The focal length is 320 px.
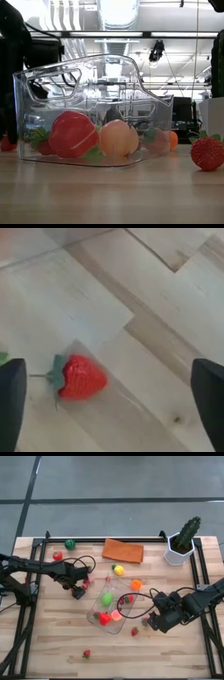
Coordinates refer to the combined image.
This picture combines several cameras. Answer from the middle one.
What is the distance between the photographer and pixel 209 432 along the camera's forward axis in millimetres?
101

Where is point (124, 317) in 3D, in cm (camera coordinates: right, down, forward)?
(0.9, -1.8, 24.7)

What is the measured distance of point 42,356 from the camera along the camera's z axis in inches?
9.71

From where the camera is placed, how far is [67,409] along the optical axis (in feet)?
0.796

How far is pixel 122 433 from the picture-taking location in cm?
24.0

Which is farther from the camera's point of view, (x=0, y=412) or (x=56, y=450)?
(x=56, y=450)

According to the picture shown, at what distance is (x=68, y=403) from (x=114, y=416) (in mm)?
35

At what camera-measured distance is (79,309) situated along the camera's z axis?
24.9 centimetres

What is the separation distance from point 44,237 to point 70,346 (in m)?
0.091

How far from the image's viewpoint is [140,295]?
0.248 metres

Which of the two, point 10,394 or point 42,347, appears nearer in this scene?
point 10,394

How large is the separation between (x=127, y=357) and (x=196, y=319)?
58mm

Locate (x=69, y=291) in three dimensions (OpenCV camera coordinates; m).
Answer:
(-0.034, -0.038, 0.250)

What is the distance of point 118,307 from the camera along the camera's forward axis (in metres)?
0.248

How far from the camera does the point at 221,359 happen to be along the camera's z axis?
0.242 metres

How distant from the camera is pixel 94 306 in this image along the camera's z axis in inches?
9.78

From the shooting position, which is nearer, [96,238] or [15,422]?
[15,422]

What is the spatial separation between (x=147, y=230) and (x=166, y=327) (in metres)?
0.078

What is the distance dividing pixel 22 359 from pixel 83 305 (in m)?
0.145

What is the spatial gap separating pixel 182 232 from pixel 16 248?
0.435ft

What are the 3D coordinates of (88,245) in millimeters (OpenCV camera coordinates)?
(-19, -75, 253)
